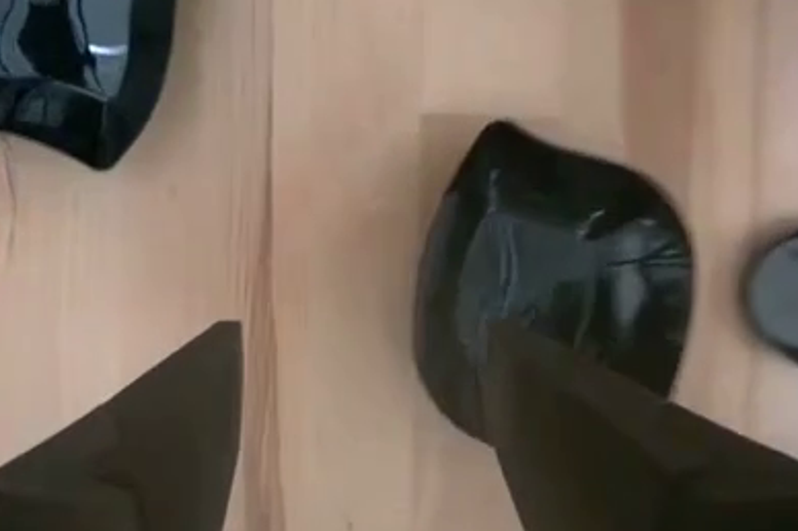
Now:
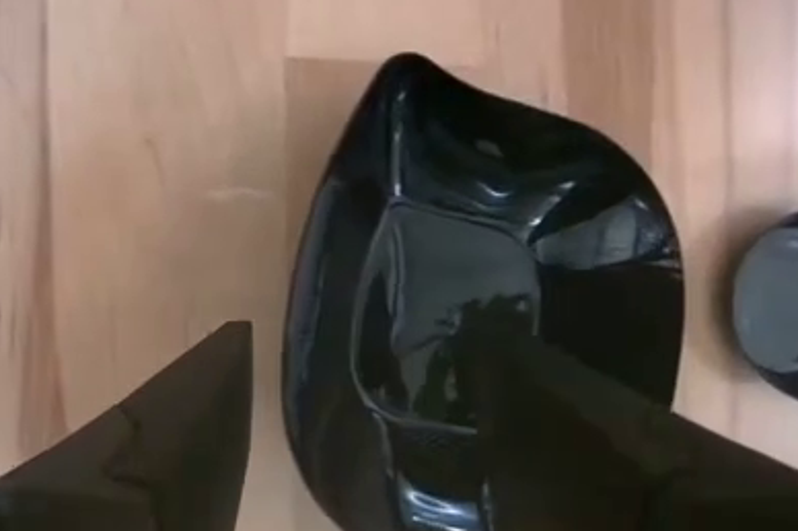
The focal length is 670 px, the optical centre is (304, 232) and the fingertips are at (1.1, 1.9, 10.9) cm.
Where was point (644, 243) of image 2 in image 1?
[649, 248]
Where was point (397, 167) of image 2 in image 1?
[492, 195]
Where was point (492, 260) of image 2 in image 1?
[562, 252]
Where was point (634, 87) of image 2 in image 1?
[679, 132]
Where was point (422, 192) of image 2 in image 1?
[510, 208]
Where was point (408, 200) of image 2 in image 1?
[498, 215]
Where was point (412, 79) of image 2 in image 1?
[504, 137]
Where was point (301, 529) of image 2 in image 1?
[417, 425]
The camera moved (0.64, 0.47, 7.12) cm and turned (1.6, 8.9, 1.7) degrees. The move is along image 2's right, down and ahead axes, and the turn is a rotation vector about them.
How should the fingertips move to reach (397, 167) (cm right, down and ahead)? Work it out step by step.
In image 1: (492, 195)
Lens distortion: small
Without the rotation = (492, 195) rotated by (-1.6, -8.9, -1.7) degrees = (383, 211)
Disparity in y = 211 − 167 = 44 px
Pixels from centre = 211 − 232 = -21 px
Depth = (focal length × move down − pixels from centre × move ahead) / disparity = (670 × 0.47 − (-21) × 7.12) / 44 = (314.9 − (-149.52)) / 44 = 464.42 / 44 = 10.6 cm
Right of the camera = (x − centre x) × depth / focal length = (397 − 304) × 10.6 / 670 = 1.5 cm
Down from the camera = (y − centre y) × depth / focal length = (167 − 232) × 10.6 / 670 = -1.0 cm
From the fingertips = (right, down, depth) − fingertips = (1.5, -1.0, 10.6) − (1.1, 1.9, 10.9) = (0.4, -2.9, -0.3) cm
If I closed now, would that point be between the fingertips? no
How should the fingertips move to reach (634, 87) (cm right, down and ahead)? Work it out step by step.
In image 1: (679, 132)
Lens distortion: small
Without the rotation = (679, 132) rotated by (-1.6, -8.9, -1.7) degrees = (549, 149)
Disparity in x = 549 − 634 = -85 px
Pixels from centre = 549 − 304 = 245 px
Depth = (focal length × move right − pixels from centre × move ahead) / disparity = (670 × 0.64 − 245 × 7.12) / (-85) = (428.8 − 1744.4) / (-85) = -1315.6 / (-85) = 15.5 cm
Right of the camera = (x − centre x) × depth / focal length = (634 − 304) × 15.5 / 670 = 7.6 cm
Down from the camera = (y − centre y) × depth / focal length = (87 − 232) × 15.5 / 670 = -3.4 cm
From the fingertips = (right, down, depth) − fingertips = (7.6, -3.4, 15.5) − (1.1, 1.9, 10.9) = (6.5, -5.3, 4.6) cm
If I closed now, would that point be between the fingertips? no
